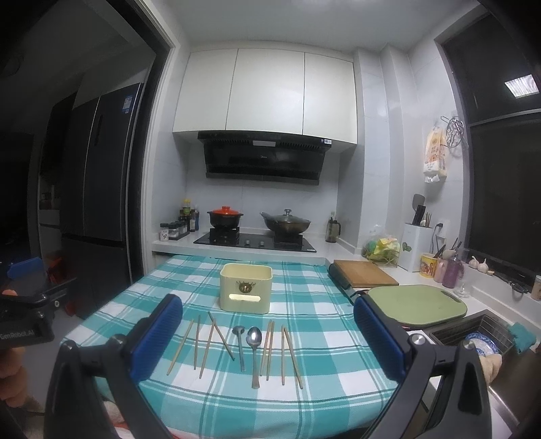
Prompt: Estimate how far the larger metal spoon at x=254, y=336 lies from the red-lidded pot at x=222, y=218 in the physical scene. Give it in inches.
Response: Close to 37.2 inches.

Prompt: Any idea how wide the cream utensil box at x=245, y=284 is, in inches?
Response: 6.1 inches wide.

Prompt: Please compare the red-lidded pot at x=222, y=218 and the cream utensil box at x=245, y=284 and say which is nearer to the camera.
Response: The cream utensil box is the nearer one.

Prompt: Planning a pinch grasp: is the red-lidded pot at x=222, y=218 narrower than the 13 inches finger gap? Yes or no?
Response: Yes

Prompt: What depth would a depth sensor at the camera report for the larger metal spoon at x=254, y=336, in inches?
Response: About 19.1 inches.

